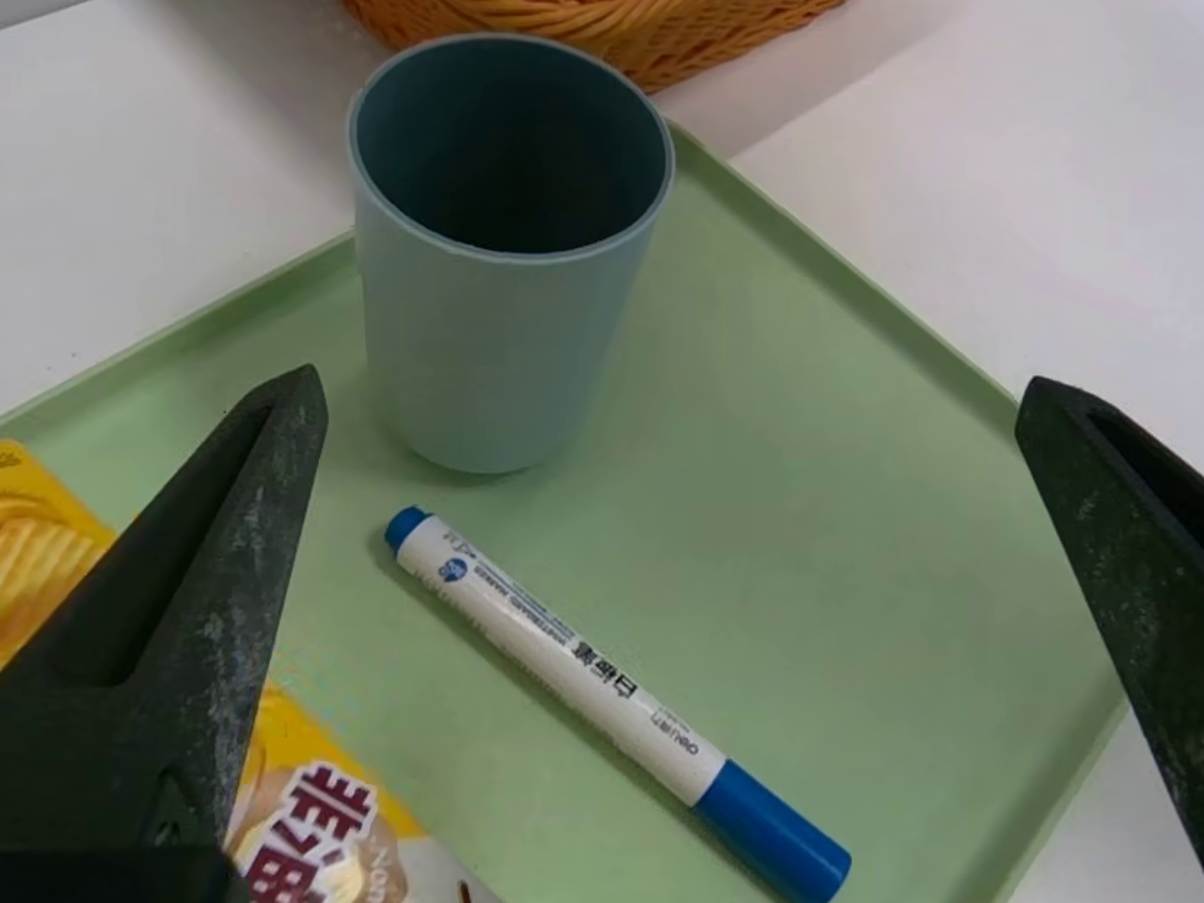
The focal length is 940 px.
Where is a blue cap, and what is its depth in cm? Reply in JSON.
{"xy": [774, 839], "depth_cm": 22.6}
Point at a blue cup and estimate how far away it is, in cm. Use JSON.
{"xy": [510, 136], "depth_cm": 24.1}
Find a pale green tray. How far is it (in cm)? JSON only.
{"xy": [780, 531], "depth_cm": 28.6}
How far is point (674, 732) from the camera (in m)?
0.23
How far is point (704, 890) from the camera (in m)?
0.23
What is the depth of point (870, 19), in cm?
44.3
